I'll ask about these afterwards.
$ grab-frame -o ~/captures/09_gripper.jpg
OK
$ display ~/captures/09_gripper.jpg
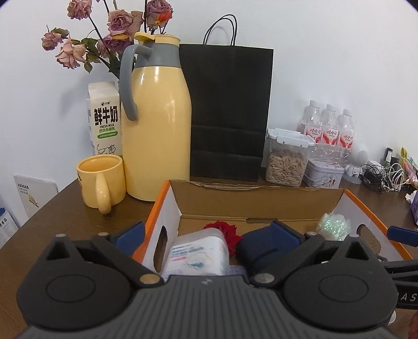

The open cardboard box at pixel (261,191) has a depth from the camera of 31 cm.
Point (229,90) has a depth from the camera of 41 cm.
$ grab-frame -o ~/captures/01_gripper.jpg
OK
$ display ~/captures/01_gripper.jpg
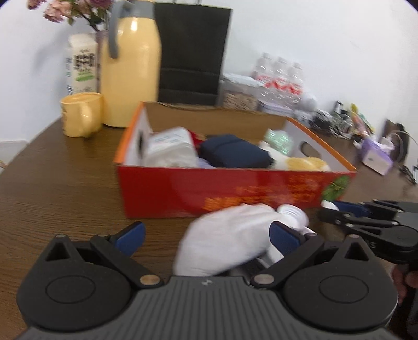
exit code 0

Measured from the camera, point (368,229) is 14 cm away.
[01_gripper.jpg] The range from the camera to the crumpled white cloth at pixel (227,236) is 17 cm.
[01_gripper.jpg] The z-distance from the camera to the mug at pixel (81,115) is 29 cm.
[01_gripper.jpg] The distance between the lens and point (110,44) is 27 cm.
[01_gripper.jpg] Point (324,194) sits 24 cm from the camera.
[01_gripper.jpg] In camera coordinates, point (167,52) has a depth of 44 cm.
